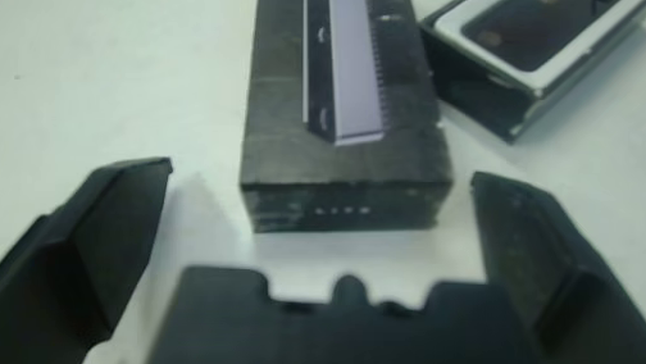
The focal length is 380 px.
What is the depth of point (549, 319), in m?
0.075
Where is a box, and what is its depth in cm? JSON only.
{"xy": [346, 148], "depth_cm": 9.8}
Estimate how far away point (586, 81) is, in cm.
14.7
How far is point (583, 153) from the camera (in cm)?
12.9
